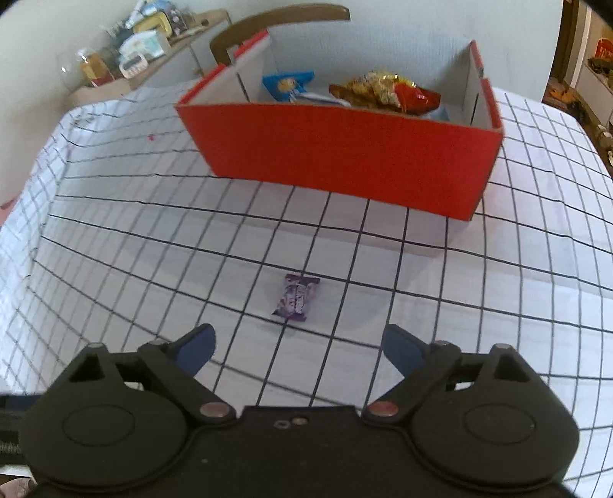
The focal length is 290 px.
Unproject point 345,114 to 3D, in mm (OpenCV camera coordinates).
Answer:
(30, -99, 174)

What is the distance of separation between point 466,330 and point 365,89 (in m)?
0.25

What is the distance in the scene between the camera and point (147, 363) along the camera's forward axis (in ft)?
0.23

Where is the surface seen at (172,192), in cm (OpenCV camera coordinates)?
(-16.0, -8.5, 32.4)

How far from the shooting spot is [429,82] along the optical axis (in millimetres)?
295

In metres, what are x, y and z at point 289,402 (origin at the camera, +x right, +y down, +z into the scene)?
(-0.009, 0.105, 0.193)

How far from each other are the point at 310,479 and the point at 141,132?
566mm

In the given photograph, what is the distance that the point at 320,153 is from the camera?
225mm

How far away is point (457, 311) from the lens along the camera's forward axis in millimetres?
198

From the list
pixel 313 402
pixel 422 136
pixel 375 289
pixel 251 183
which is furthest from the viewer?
pixel 251 183

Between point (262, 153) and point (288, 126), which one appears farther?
point (262, 153)

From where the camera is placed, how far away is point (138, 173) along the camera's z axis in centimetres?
36.7

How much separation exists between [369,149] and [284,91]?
185mm

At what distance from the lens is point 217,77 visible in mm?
258

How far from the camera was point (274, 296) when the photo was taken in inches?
9.26

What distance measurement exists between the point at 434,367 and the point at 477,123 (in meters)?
0.24

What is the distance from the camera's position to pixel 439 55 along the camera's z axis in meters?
0.26

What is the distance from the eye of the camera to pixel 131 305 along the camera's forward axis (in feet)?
0.85

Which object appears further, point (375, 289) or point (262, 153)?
point (262, 153)

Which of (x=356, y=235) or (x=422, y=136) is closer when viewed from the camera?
(x=422, y=136)

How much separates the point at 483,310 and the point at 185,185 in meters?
0.34

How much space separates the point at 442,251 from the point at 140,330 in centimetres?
29.1

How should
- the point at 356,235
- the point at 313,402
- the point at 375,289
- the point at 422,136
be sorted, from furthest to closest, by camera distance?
the point at 356,235
the point at 375,289
the point at 313,402
the point at 422,136
